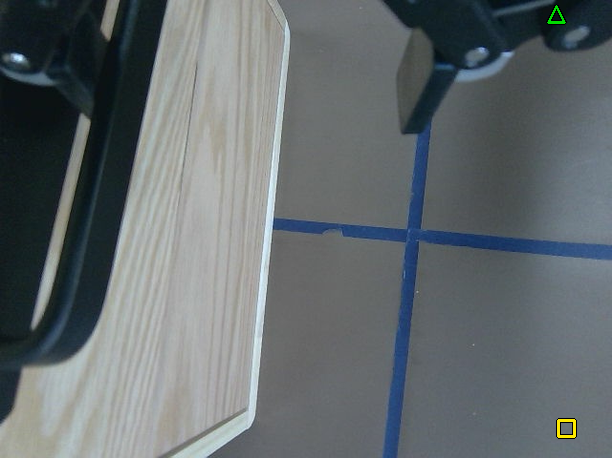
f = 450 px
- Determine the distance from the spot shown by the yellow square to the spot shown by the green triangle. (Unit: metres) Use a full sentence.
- The vector from the spot shown by the yellow square to the spot shown by the green triangle has a length of 0.288 meters.
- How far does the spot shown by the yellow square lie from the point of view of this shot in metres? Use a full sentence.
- In camera coordinates, the spot shown by the yellow square has a depth of 0.286 meters.
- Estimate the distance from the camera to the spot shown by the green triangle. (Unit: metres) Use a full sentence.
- The range from the camera to the spot shown by the green triangle is 0.089 meters.
